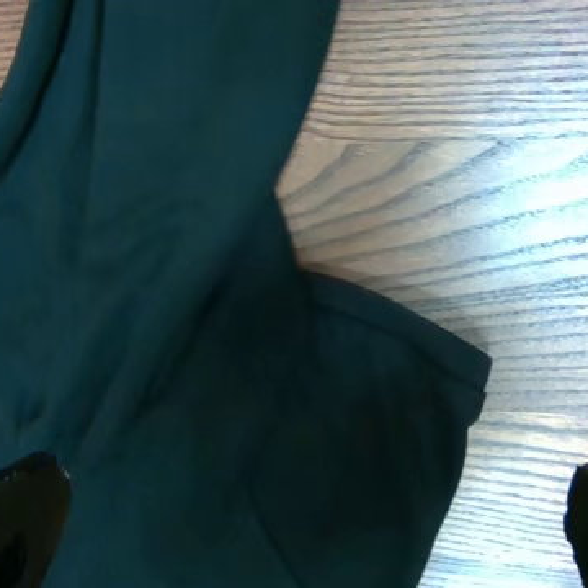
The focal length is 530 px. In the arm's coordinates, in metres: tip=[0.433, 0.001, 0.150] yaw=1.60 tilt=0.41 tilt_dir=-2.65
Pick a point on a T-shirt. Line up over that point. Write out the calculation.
T-shirt: at (90, 319)
Where the gripper would land: (378, 343)
Error right in the image ≈ -0.133 m
Error up in the image ≈ 0.008 m
Image right, in the arm's axes = (cos(yaw), sin(yaw)) = (cos(1.60), sin(1.60)) = (-0.029, 1.000)
Image up, in the arm's axes = (-sin(yaw), cos(yaw)) = (-1.000, -0.029)
Move = error right * image right + error up * image up = -0.133 * (-0.029, 1.000) + 0.008 * (-1.000, -0.029) = (-0.004, -0.133) m
Goal = tip + move = (0.433, 0.001) + (-0.004, -0.133) = (0.429, -0.132) m
Distance to move = sqrt((-0.004)^2 + (-0.133)^2) = 0.133 m
Lined up to begin with (within 0.02 m)? 0.133 >= 0.02, so no
